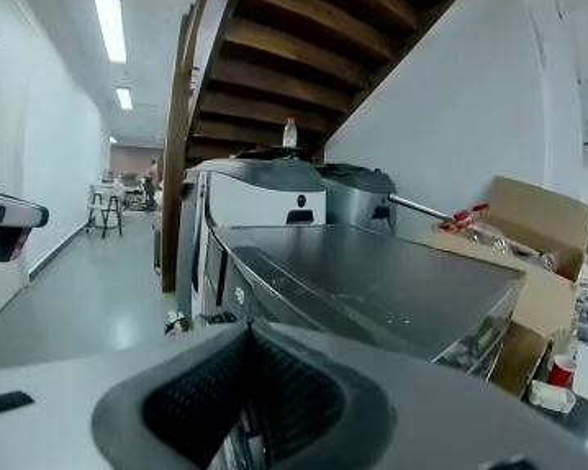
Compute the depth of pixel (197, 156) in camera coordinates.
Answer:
188.7 cm.
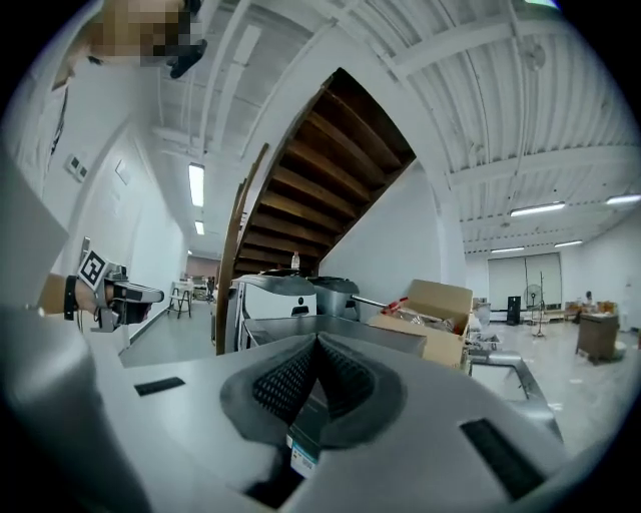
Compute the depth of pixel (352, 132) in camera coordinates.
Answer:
111.1 cm.
